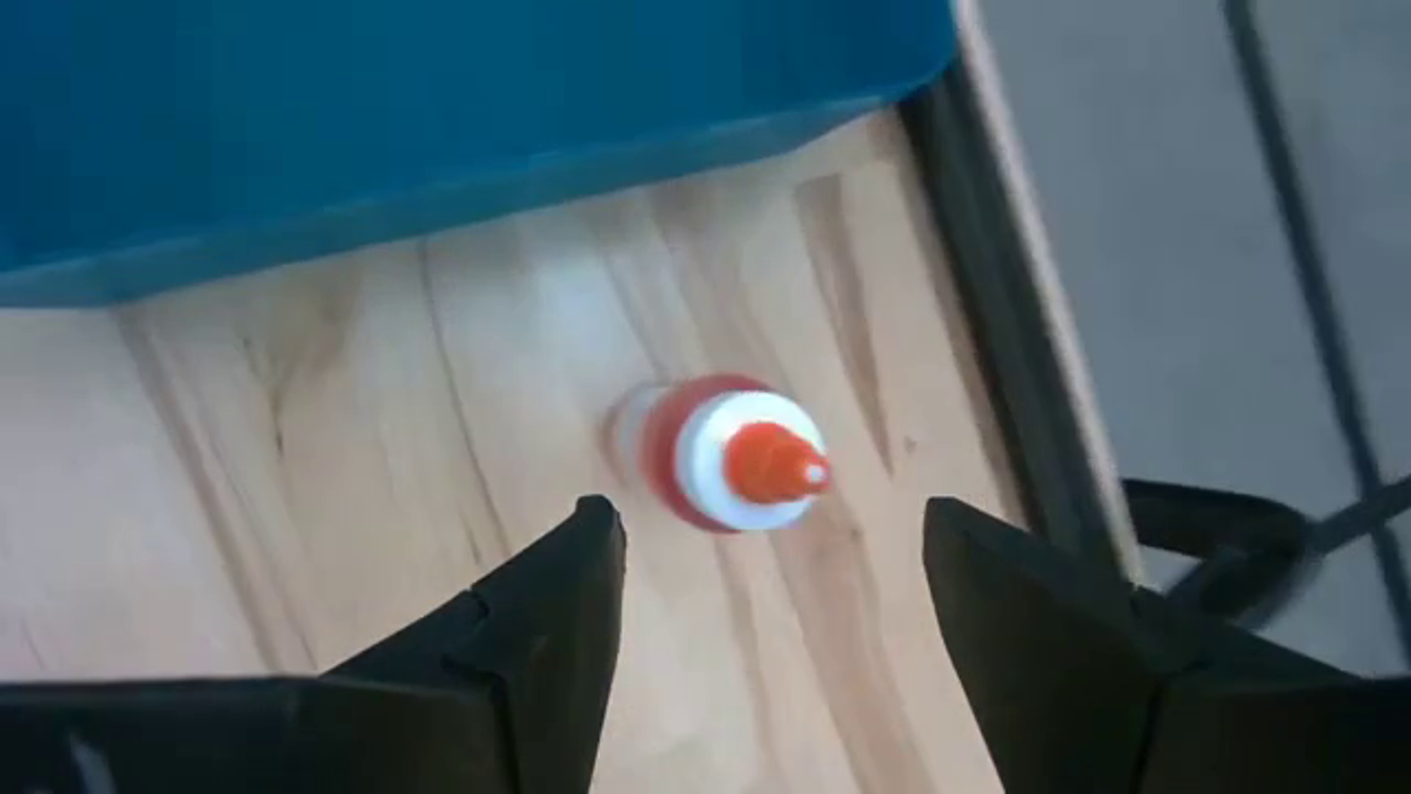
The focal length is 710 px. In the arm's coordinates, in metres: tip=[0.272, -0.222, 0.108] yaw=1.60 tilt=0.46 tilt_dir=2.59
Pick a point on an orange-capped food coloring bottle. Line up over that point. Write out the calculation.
Orange-capped food coloring bottle: at (717, 440)
Where the gripper would land: (727, 501)
Offset right in the picture ≈ -0.002 m
Offset up in the picture ≈ 0.012 m
Picture right, in the arm's axes = (cos(yaw), sin(yaw)) = (cos(1.60), sin(1.60)) = (-0.029, 1.000)
Picture up, in the arm's axes = (-sin(yaw), cos(yaw)) = (-1.000, -0.029)
Move = offset right × picture right + offset up × picture up = -0.002 × (-0.029, 1.000) + 0.012 × (-1.000, -0.029) = (-0.012, -0.002) m
Goal = tip + move = (0.272, -0.222) + (-0.012, -0.002) = (0.260, -0.224) m
Distance to move = √((-0.012)² + (-0.002)²) = 0.012 m
Lined up before the move (within 0.02 m)? 0.012 < 0.02, so yes
